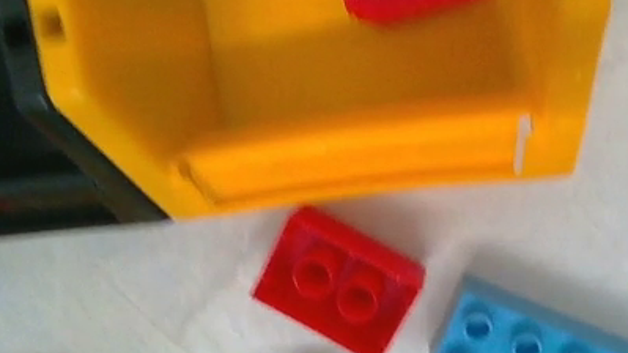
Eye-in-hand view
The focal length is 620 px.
distance the blue brick near (x=542, y=347) and the yellow bin near (x=318, y=147)
(Unit: centimetres) Reply in plain English. -> A string stretched from the blue brick near (x=542, y=347) to the yellow bin would measure 9.2 centimeters.
What would you say the width of the red brick near (x=337, y=282) is in centimetres? Reply in plain English. -> In reality, the red brick near (x=337, y=282) is 4.6 centimeters wide.
